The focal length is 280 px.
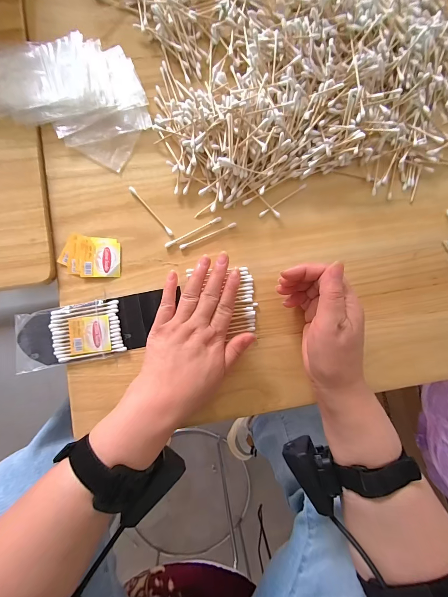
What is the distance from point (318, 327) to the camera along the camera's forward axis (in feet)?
0.818

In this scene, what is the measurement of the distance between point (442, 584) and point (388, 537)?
1.95 inches

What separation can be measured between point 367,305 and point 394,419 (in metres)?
0.364

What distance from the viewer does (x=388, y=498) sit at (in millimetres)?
251

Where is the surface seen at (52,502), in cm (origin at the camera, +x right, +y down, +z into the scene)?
(-13.8, 16.3, 22.6)

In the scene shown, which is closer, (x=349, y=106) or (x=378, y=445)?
(x=378, y=445)

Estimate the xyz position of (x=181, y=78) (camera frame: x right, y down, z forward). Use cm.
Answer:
(-5.0, -26.2, 33.7)

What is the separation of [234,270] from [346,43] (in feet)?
1.031

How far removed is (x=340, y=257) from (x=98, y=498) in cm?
34.4

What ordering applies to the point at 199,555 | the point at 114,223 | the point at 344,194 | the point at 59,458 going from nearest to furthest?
the point at 59,458 < the point at 114,223 < the point at 344,194 < the point at 199,555

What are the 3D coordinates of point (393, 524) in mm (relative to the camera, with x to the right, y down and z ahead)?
(148, 198, 247)

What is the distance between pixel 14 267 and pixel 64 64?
0.743 ft

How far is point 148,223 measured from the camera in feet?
1.072

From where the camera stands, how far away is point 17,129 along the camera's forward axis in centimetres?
31.2

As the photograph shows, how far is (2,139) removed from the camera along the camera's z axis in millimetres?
314

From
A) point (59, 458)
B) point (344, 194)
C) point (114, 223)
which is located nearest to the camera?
point (59, 458)

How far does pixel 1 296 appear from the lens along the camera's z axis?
2.662 ft

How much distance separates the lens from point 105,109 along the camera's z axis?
316 mm

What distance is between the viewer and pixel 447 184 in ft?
1.230

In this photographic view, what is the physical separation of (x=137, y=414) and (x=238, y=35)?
44.0 cm

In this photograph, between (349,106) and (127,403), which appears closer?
(127,403)

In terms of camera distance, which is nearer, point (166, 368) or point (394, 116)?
point (166, 368)
